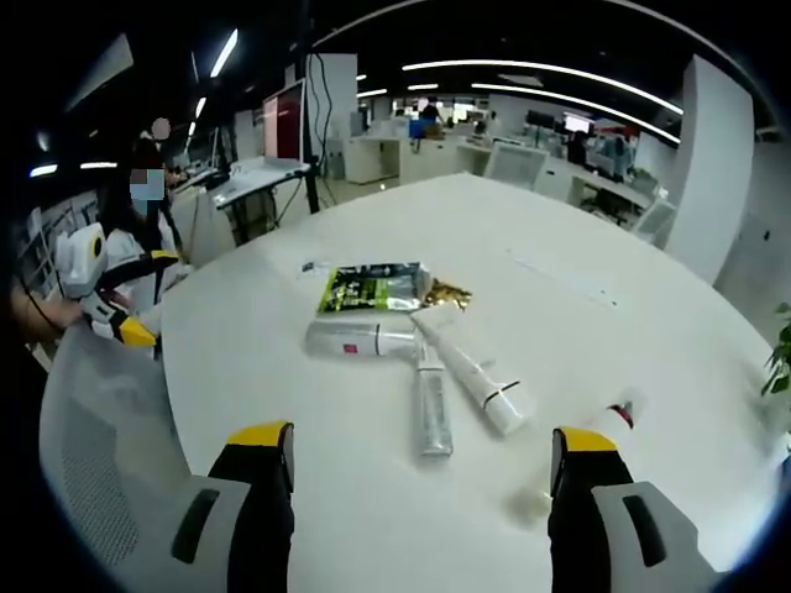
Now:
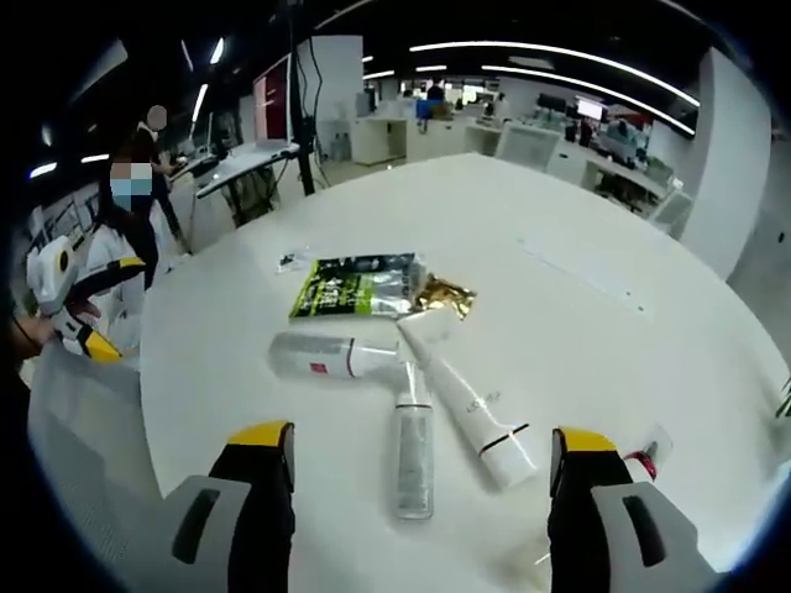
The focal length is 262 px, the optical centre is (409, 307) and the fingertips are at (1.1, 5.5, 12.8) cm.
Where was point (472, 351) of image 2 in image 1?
[471, 335]
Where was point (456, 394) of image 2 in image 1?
[462, 363]
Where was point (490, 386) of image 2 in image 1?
[487, 355]
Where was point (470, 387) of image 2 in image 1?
[472, 357]
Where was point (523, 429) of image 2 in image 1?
[513, 386]
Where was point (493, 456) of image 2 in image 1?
[494, 406]
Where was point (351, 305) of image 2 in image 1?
[370, 303]
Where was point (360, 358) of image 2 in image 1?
[384, 340]
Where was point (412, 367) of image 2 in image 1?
[426, 346]
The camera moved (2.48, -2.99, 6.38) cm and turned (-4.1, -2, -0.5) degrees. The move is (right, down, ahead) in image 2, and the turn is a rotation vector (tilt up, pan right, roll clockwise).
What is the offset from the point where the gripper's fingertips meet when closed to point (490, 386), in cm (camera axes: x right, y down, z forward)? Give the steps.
Same point in image 1: (487, 355)
Lens distortion: small
With the camera's turn undone = (487, 355) rotated by (4.1, 2, 0.5) degrees = (496, 337)
Disparity in y = 337 - 386 = -49 px
Pixels from centre = 337 - 307 = 30 px
Depth = (focal length * move down - pixels from centre * move ahead) / disparity = (262 * (-2.99) - 30 * 6.38) / (-49) = (-783.38 - 191.4) / (-49) = -974.78 / (-49) = 19.9 cm
Right of the camera: about 6.5 cm
Down from the camera: about 6.4 cm
From the fingertips = (right, down, depth) - fingertips = (6.5, 6.4, 19.9) - (1.1, 5.5, 12.8) = (5.4, 0.9, 7.1) cm
Between the fingers? no
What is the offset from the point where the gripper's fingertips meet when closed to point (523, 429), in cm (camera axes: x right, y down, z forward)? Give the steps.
Same point in image 1: (513, 386)
Lens distortion: too large to triangulate
Depth: about 16.0 cm
Right of the camera: about 8.1 cm
Down from the camera: about 8.7 cm
From the fingertips = (right, down, depth) - fingertips = (8.1, 8.7, 16.0) - (1.1, 5.5, 12.8) = (7.0, 3.2, 3.2) cm
Between the fingers? no
